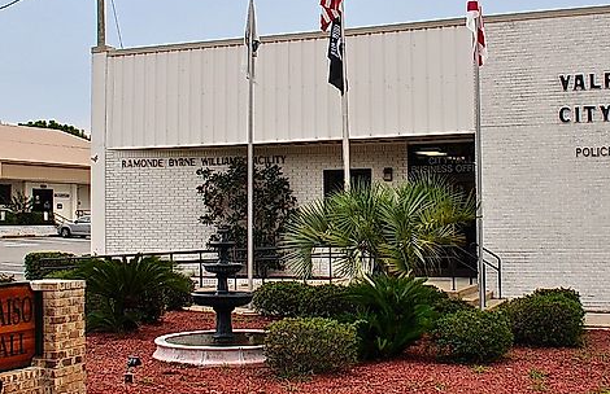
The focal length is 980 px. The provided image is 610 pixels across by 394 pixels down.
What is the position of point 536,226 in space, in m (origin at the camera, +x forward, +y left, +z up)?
(16.79, -4.01, -0.50)

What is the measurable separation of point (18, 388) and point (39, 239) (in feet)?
133

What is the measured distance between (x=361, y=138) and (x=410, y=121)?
107cm

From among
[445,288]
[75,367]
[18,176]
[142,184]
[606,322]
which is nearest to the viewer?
[75,367]

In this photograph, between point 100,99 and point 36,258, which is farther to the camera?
point 100,99

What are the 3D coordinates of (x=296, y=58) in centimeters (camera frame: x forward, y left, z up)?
(1978, 16, 278)

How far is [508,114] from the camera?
17.1m

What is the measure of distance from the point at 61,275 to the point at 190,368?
420 centimetres

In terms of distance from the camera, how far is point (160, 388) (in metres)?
9.30

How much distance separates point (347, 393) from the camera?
8938 millimetres

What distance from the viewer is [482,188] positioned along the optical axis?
1659cm

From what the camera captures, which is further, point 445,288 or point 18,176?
point 18,176

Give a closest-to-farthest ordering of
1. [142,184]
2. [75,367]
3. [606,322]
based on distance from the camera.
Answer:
[75,367], [606,322], [142,184]

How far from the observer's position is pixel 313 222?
506 inches

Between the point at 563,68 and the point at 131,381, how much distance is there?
1023 centimetres

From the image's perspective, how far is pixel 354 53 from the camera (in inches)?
752

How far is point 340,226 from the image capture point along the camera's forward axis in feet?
41.1

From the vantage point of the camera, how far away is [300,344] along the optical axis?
963cm

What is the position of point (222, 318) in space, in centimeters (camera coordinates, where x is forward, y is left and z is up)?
(1127, 94, -139)

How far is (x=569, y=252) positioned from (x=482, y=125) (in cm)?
271

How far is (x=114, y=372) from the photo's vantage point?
10279 mm

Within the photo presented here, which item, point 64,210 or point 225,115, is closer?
point 225,115

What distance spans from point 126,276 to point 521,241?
723 cm
